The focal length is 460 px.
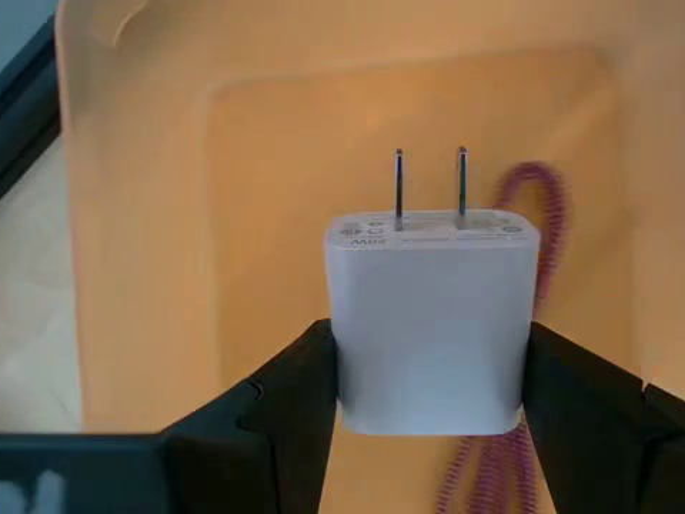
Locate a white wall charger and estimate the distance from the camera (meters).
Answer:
(431, 314), 0.085 meters

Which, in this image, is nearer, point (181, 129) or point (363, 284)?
point (363, 284)

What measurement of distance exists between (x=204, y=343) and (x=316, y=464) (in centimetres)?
11.7

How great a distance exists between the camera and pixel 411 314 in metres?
0.085

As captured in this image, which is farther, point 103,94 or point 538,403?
point 103,94

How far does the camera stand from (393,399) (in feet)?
0.301

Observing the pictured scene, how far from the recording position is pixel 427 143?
178 millimetres

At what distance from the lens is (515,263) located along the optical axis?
0.266 ft

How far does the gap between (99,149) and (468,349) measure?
6.92 inches

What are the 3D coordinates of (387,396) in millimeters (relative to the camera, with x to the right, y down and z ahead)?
(9, 28, 91)

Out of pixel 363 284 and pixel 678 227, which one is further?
pixel 678 227

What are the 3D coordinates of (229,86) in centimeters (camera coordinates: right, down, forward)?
(-4.5, -6.8, 18.8)

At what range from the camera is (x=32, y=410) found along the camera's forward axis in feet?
0.668

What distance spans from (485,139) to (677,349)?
0.349 ft

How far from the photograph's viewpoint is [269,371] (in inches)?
3.05

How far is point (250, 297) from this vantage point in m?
0.186

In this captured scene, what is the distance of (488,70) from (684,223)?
0.093 metres

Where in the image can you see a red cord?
(557,224)

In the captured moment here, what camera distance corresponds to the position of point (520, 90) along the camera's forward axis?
0.173 m
